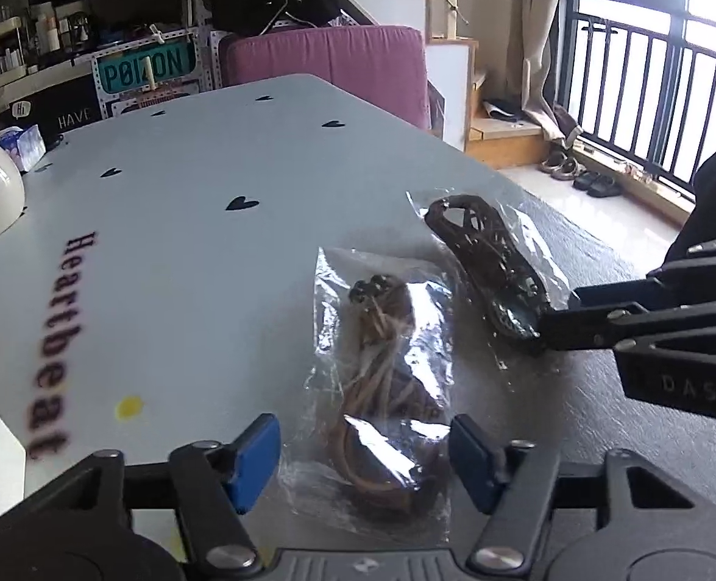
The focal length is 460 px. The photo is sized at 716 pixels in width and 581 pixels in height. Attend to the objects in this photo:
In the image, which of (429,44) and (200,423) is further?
(429,44)

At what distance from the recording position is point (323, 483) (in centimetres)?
14.9

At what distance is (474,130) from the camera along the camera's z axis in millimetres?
2117

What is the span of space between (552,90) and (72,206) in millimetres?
2632

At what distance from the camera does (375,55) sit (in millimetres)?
1490

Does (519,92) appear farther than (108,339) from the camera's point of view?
Yes

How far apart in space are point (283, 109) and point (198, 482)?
1.834 ft

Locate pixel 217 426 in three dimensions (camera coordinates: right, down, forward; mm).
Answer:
(-57, 54, 173)

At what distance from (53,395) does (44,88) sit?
1.675 metres

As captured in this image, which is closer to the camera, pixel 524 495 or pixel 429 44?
pixel 524 495

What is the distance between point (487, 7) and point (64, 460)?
2727 millimetres

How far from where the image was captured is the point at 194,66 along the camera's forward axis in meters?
1.424

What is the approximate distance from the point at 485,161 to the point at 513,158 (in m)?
0.202

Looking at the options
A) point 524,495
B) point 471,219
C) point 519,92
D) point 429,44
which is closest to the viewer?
point 524,495

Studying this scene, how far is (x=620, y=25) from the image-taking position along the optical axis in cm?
177.9

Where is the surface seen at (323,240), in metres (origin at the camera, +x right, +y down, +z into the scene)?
(-0.022, -0.032, 0.286)

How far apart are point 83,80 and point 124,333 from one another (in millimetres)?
1594

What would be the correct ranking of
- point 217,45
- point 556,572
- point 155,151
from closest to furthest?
point 556,572
point 155,151
point 217,45

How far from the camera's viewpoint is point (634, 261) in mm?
1609

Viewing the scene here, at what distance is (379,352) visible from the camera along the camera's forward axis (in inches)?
7.01

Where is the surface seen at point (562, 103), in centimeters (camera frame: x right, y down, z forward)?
(119.1, -112.2, 233.1)

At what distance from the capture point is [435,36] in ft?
5.732

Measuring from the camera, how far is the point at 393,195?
335 millimetres
